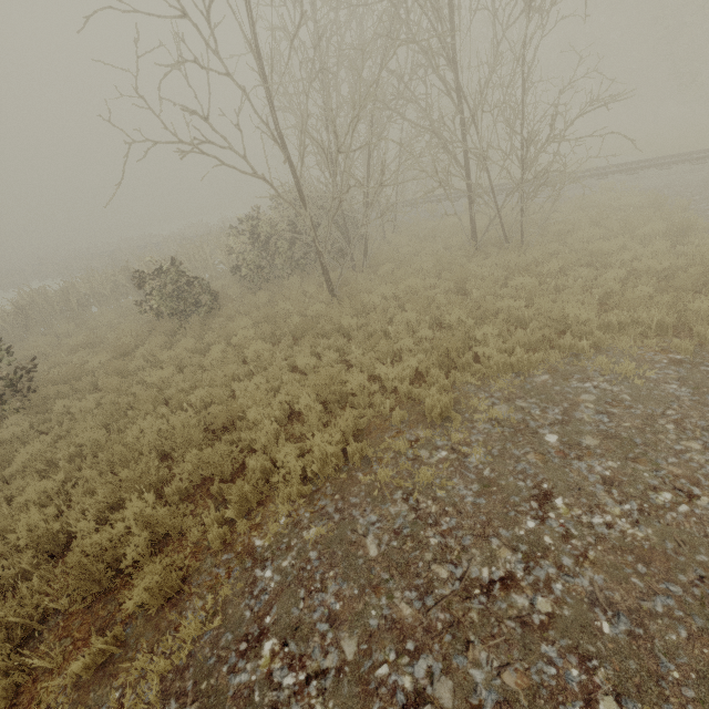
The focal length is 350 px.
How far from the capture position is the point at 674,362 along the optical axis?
5707mm

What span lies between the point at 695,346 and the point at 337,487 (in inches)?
250

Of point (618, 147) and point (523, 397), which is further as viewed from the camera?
point (618, 147)

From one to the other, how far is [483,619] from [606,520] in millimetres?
1766

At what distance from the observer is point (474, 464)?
16.0 feet

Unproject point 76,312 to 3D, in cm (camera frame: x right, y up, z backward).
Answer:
(-1219, 182, -1557)

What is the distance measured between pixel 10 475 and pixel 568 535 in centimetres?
945

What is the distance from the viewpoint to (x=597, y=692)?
278 centimetres

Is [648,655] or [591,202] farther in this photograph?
[591,202]

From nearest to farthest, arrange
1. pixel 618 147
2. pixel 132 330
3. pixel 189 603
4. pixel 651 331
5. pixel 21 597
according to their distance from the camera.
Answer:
1. pixel 189 603
2. pixel 21 597
3. pixel 651 331
4. pixel 132 330
5. pixel 618 147

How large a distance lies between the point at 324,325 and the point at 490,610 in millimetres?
7066

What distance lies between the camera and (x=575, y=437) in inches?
193

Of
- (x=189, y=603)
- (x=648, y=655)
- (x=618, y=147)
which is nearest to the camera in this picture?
(x=648, y=655)

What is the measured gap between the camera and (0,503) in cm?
595

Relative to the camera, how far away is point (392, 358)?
7715 millimetres

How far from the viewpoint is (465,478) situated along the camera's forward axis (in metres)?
4.72

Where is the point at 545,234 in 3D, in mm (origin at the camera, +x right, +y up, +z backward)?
(6355, 3997, -11789)

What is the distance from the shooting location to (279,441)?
569 cm

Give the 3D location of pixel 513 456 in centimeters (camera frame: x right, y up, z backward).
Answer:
(217, -140, -484)

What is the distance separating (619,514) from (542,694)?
2.00 meters

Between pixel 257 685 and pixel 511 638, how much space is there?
237 centimetres

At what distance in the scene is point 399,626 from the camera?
345 centimetres
